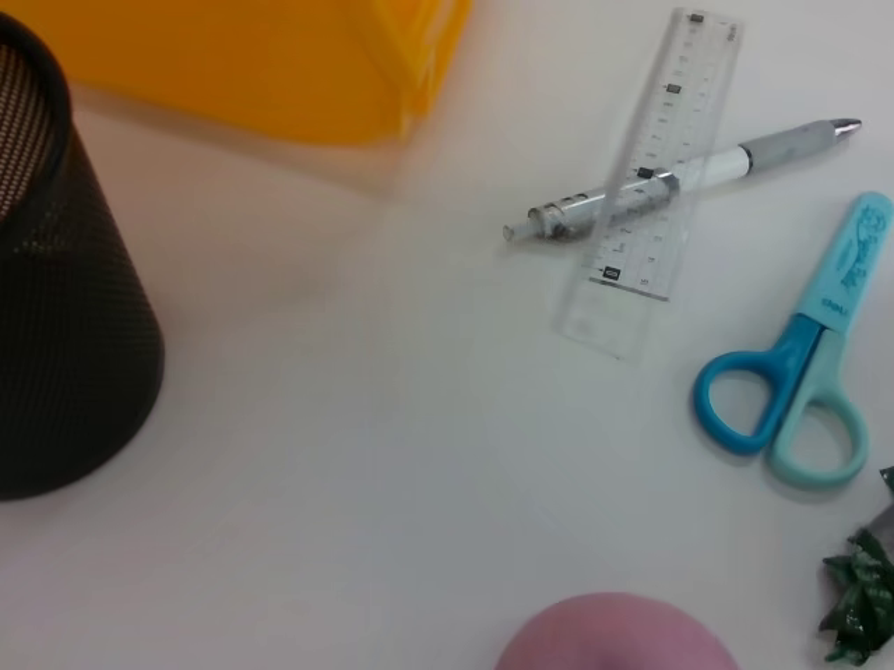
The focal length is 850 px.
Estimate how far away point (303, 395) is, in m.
0.255
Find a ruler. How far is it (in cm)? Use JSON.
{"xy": [637, 237], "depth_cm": 29.5}
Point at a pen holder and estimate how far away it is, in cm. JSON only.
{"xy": [81, 349], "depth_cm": 20.2}
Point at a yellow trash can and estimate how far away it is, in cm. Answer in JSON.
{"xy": [305, 70], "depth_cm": 26.0}
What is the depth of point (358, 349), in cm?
26.5
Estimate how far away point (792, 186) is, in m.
0.312
